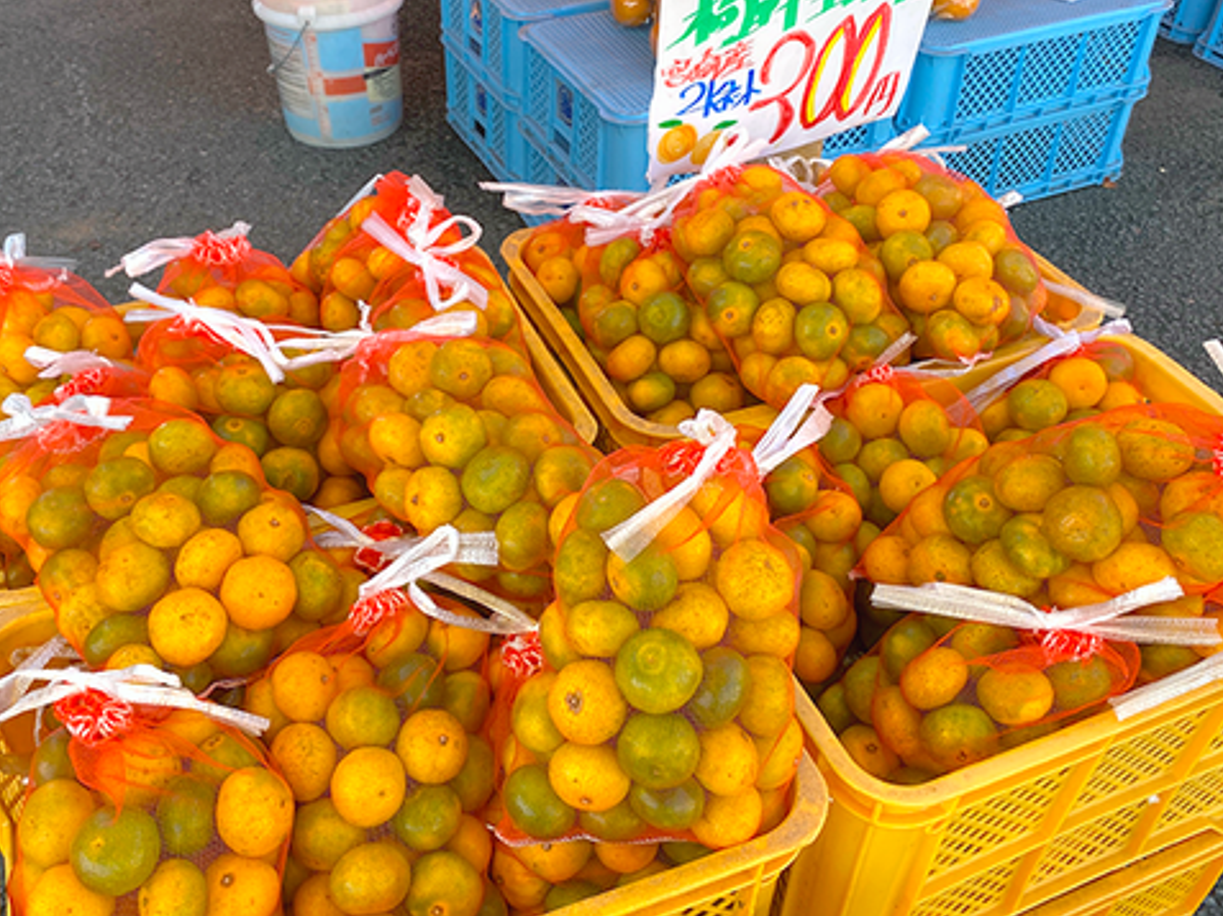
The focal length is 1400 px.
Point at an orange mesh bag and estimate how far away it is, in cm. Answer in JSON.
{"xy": [660, 653], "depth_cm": 94.6}
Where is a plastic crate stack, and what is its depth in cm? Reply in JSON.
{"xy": [1037, 85], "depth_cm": 218.6}
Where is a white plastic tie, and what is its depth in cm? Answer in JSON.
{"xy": [1057, 619], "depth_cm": 103.9}
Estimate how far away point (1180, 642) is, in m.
1.044
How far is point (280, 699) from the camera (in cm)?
102.8
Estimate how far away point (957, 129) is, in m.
2.155
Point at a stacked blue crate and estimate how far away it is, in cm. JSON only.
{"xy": [608, 101], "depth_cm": 185.7}
